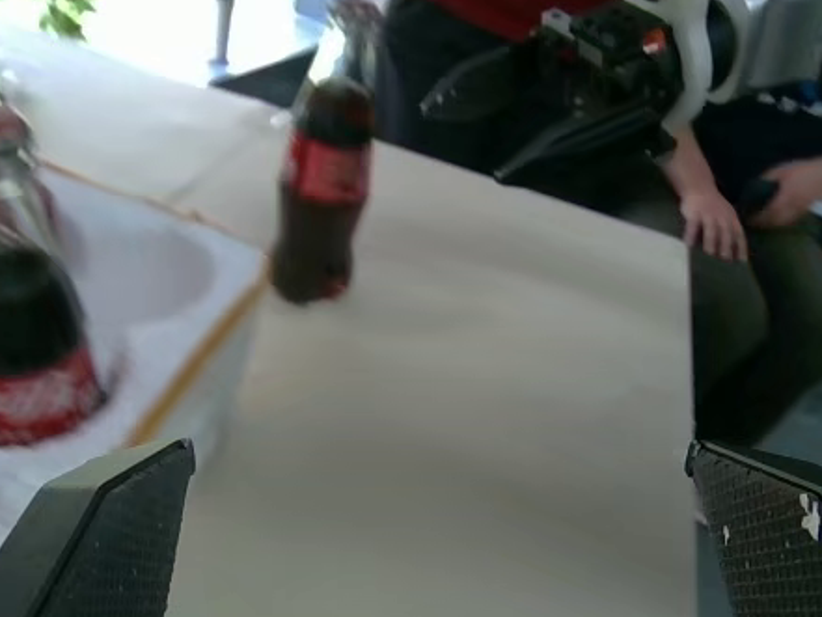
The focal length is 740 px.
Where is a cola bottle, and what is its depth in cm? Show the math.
Pixel: (327, 166)
Edge pixels: (289, 146), (369, 154)
Size in pixels = sqrt((369 - 289)^2 + (154 - 146)^2) = 80 px
Real size: about 4.9 cm
Distance from the camera = focal length * real size / size in pixels = 740 * 4.9 / 80 = 45.3 cm
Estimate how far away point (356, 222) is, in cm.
44.5
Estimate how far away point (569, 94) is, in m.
0.367
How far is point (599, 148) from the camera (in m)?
0.332
